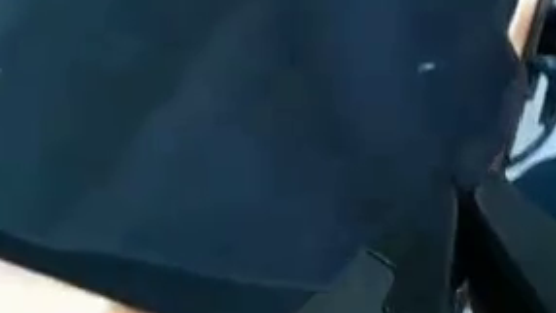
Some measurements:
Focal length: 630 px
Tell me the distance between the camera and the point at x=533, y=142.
42.0 centimeters from the camera.
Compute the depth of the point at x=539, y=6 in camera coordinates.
Looks like 43.0 centimeters.
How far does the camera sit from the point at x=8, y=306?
Its depth is about 25.3 centimeters.
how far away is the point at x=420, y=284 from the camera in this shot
The point at x=420, y=284 sits about 6.6 centimeters away.
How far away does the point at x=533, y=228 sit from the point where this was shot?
The camera is 7.8 centimeters from the point at x=533, y=228.
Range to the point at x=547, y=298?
6.2 centimeters, roughly.
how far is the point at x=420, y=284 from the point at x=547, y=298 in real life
Looks like 1.3 centimeters.
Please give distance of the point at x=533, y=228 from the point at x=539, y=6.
Just about 40.3 centimeters.
